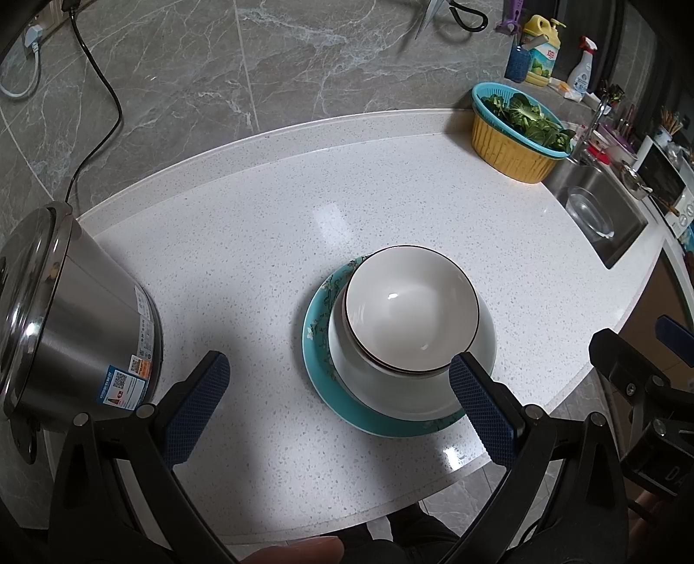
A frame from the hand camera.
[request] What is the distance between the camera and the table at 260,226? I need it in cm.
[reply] Roughly 41.3 cm
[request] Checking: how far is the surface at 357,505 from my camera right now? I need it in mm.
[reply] Roughly 226 mm
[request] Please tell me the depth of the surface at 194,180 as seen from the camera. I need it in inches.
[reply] Roughly 18.0 in
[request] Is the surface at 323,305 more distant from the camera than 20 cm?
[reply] Yes
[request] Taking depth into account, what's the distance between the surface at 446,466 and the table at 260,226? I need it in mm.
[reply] Roughly 433 mm
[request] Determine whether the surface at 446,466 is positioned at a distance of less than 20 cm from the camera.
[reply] No
